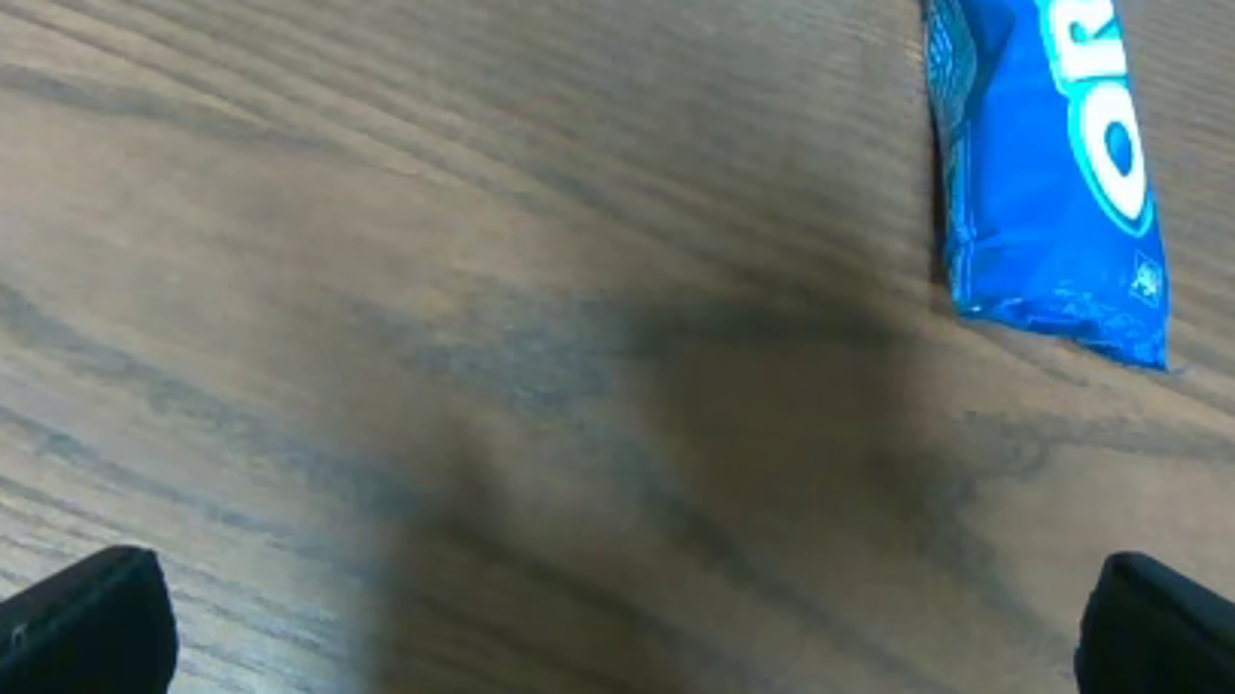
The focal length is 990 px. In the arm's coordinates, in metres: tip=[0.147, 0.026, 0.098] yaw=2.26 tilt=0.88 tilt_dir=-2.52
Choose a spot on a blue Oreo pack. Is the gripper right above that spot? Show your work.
Blue Oreo pack: at (1054, 217)
Where the gripper would land: (563, 648)
Error right in the picture ≈ 0.096 m
Error up in the picture ≈ 0.082 m
Picture right, in the arm's axes = (cos(yaw), sin(yaw)) = (cos(2.26), sin(2.26)) = (-0.636, 0.772)
Picture up, in the arm's axes = (-sin(yaw), cos(yaw)) = (-0.772, -0.636)
Move = error right × picture right + error up × picture up = 0.096 × (-0.636, 0.772) + 0.082 × (-0.772, -0.636) = (-0.124, 0.022) m
Goal = tip + move = (0.147, 0.026) + (-0.124, 0.022) = (0.023, 0.048) m
Length of the move = √((-0.124)² + 0.022²) = 0.126 m
Lined up (within 0.02 m)? 0.126 ≥ 0.02, so no
